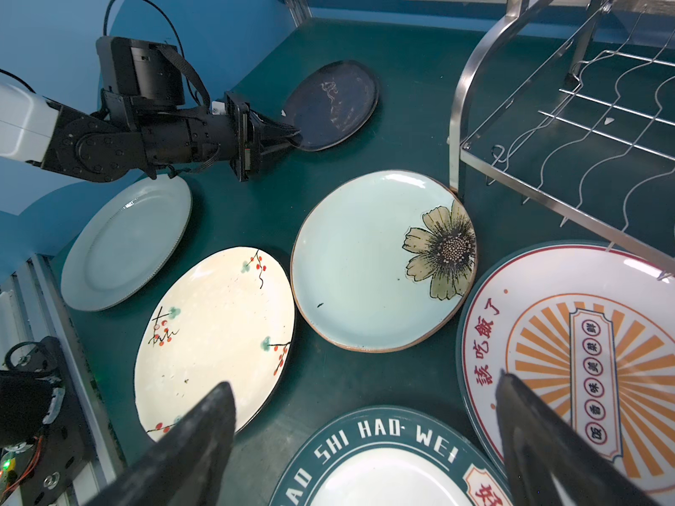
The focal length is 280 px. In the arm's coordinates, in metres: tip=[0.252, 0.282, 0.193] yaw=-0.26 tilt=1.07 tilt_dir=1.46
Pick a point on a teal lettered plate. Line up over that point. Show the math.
Teal lettered plate: pixel (387, 441)
Going straight down, the gripper lands at: (409, 415)
Offset right in the picture ≈ -0.020 m
Offset up in the picture ≈ -0.016 m
Picture right, in the arm's axes = (cos(yaw), sin(yaw)) = (cos(-0.26), sin(-0.26)) = (0.966, -0.257)
Picture up, in the arm's axes = (-sin(yaw), cos(yaw)) = (0.257, 0.966)
Move = offset right * picture right + offset up * picture up = -0.020 * (0.966, -0.257) + (-0.016) * (0.257, 0.966) = (-0.023, -0.010) m
New position = tip + move = (0.252, 0.282) + (-0.023, -0.010) = (0.229, 0.272) m
Length of the move = sqrt((-0.023)^2 + (-0.010)^2) = 0.025 m
Already lined up (within 0.02 m)? 0.025 >= 0.02, so no
